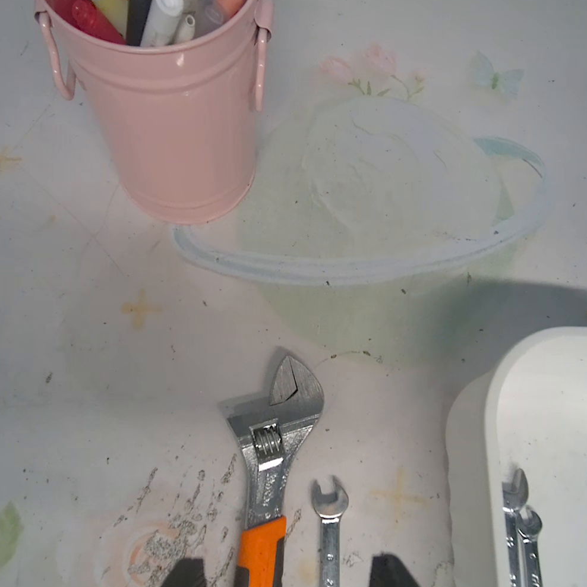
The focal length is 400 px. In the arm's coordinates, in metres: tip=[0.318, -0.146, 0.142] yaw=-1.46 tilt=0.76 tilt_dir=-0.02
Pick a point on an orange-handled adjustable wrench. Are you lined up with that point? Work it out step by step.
Orange-handled adjustable wrench: pixel (266, 496)
Going straight down, the gripper lands at: (259, 506)
Gap right in the image ~ 0.005 m
Gap up in the image ~ 0.005 m
Image right, in the arm's axes = (cos(yaw), sin(yaw)) = (cos(-1.46), sin(-1.46)) = (0.111, -0.994)
Image up, in the arm's axes = (-sin(yaw), cos(yaw)) = (0.994, 0.111)
Move = gap right * image right + gap up * image up = 0.005 * (0.111, -0.994) + 0.005 * (0.994, 0.111) = (0.006, -0.004) m
Target = tip + move = (0.318, -0.146) + (0.006, -0.004) = (0.324, -0.150) m
Distance to move = sqrt(0.006**2 + (-0.004)**2) = 0.007 m
Lined up (within 0.02 m)? 0.007 < 0.02, so yes
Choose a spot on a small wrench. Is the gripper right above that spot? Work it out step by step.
Small wrench: pixel (329, 546)
Going straight down, the gripper lands at: (259, 506)
Gap right in the image ~ 0.039 m
Gap up in the image ~ -0.020 m
Image right, in the arm's axes = (cos(yaw), sin(yaw)) = (cos(-1.46), sin(-1.46)) = (0.111, -0.994)
Image up, in the arm's axes = (-sin(yaw), cos(yaw)) = (0.994, 0.111)
Move = gap right * image right + gap up * image up = 0.039 * (0.111, -0.994) + (-0.020) * (0.994, 0.111) = (-0.016, -0.041) m
Target = tip + move = (0.318, -0.146) + (-0.016, -0.041) = (0.302, -0.187) m
Distance to move = sqrt((-0.016)**2 + (-0.041)**2) = 0.044 m
Lined up (within 0.02 m)? 0.044 >= 0.02, so no
